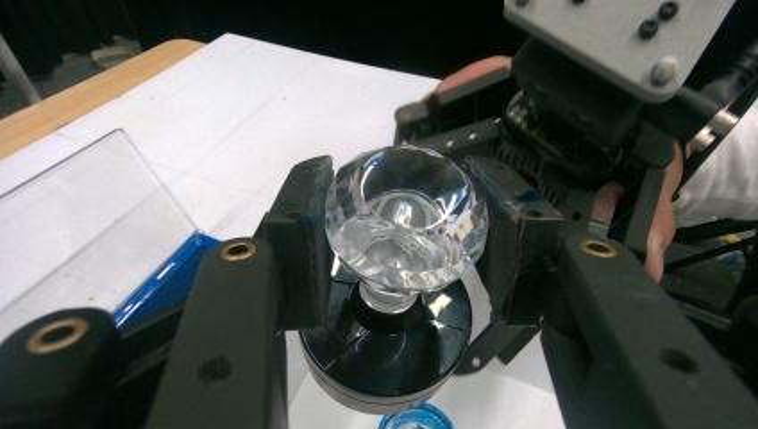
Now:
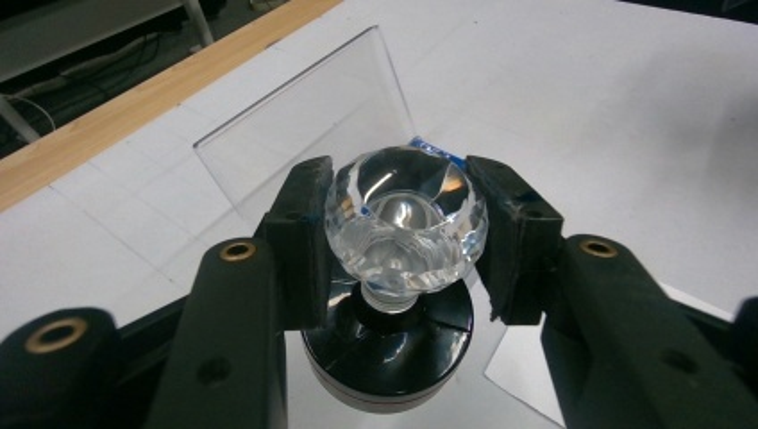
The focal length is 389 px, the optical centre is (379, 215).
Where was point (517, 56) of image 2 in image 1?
[319, 130]
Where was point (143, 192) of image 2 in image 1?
out of view
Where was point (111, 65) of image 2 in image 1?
out of view
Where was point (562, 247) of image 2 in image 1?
on the gripper
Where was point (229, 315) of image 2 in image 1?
on the gripper
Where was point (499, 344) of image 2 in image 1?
out of view
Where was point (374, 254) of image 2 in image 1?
moved
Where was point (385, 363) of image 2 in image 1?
moved
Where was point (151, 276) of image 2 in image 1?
out of view
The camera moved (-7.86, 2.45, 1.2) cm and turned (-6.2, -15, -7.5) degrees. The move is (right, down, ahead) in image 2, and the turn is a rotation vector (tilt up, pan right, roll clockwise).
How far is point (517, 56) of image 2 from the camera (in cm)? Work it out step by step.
In image 1: (319, 130)
Lens distortion: small
Corrected for the turn = (319, 130) rotated by (6.2, 15, 7.5) degrees = (436, 84)
Disparity in x = 436 - 517 = -81 px
Pixels from centre = 436 - 379 = 57 px
Depth = (focal length · move right - pixels from centre · move ahead) / disparity = (389 · (-7.86) - 57 · 1.2) / (-81) = (-3057.54 - 68.4) / (-81) = -3125.94 / (-81) = 38.6 cm
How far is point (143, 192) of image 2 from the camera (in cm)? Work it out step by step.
In image 1: out of view, so can't triangulate
Depth ≈ 28.5 cm
